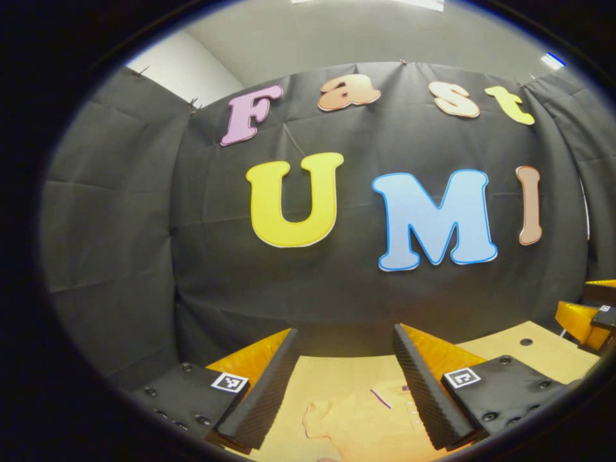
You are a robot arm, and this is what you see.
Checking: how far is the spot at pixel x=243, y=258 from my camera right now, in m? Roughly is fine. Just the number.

0.74

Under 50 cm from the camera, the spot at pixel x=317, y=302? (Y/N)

N

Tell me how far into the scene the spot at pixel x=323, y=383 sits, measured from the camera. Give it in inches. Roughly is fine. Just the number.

19

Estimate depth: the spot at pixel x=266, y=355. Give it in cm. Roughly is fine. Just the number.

11

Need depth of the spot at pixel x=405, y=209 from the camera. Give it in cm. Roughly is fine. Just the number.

60

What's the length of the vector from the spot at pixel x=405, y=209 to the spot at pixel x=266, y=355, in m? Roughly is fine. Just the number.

0.63

